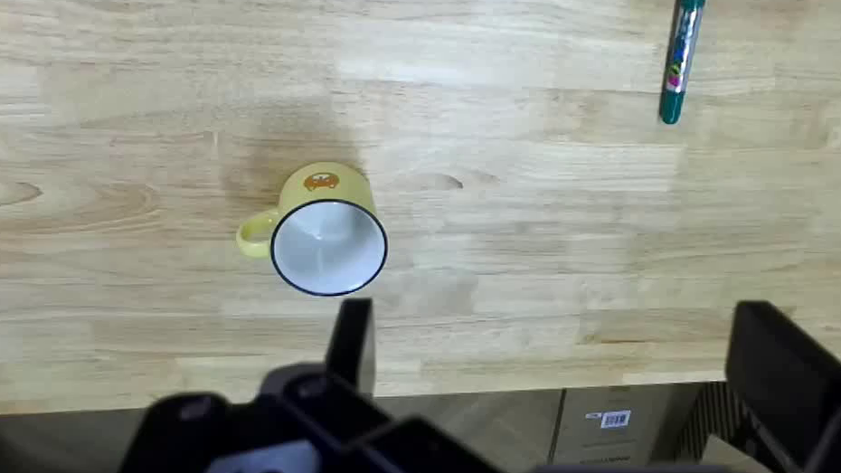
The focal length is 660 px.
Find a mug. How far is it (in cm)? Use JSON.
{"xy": [325, 248], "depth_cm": 59.5}
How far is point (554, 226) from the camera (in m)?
0.68
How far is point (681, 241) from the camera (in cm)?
71.5
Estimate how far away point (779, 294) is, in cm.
78.2
